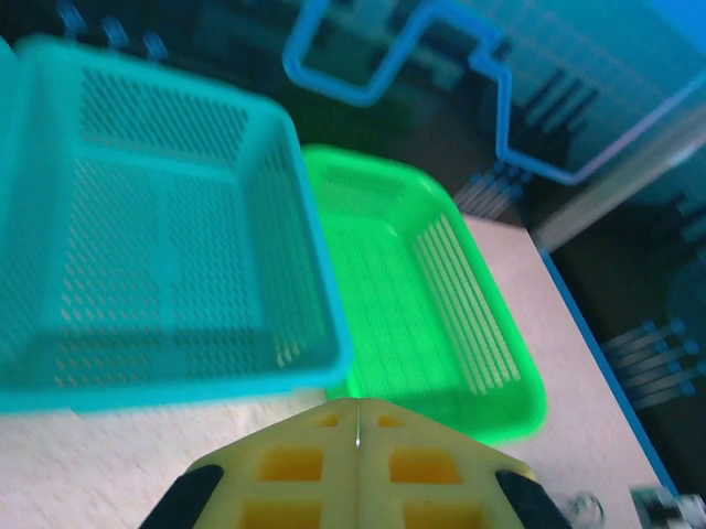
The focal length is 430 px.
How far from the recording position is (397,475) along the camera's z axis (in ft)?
0.231

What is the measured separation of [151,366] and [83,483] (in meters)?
0.098

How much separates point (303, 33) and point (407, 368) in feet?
1.325

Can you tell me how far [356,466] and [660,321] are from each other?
2.835 feet

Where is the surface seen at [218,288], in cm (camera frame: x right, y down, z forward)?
(-14.2, 2.6, 45.5)

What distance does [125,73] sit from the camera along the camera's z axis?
431mm

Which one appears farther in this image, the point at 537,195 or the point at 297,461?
the point at 537,195

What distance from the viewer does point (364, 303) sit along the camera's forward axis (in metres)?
0.553

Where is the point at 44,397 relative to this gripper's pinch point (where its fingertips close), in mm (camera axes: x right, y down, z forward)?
(-178, 42, 151)

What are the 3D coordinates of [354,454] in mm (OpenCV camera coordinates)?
(0, 30, 67)

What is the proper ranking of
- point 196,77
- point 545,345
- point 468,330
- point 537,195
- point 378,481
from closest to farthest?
1. point 378,481
2. point 196,77
3. point 468,330
4. point 545,345
5. point 537,195

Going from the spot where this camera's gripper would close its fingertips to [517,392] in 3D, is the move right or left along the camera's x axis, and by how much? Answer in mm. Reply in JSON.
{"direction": "right", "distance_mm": 190}

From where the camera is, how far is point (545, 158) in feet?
2.401

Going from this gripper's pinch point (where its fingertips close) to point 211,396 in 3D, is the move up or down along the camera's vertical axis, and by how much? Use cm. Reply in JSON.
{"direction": "down", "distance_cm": 5.7}

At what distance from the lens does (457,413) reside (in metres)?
0.525

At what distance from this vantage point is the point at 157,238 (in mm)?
452

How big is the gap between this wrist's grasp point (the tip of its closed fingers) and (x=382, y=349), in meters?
0.438

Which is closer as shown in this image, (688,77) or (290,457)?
(290,457)

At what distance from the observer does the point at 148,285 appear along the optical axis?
1.371 ft

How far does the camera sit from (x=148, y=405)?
0.274m

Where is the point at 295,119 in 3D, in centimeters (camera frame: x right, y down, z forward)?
(-7.5, -18.7, 55.7)

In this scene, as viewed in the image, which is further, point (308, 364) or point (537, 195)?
point (537, 195)

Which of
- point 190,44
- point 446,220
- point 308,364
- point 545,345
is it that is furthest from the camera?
point 545,345

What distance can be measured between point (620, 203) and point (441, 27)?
54.3 centimetres

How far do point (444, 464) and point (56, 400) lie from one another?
0.261 meters

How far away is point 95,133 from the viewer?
461 millimetres

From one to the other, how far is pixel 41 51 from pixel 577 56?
619 mm
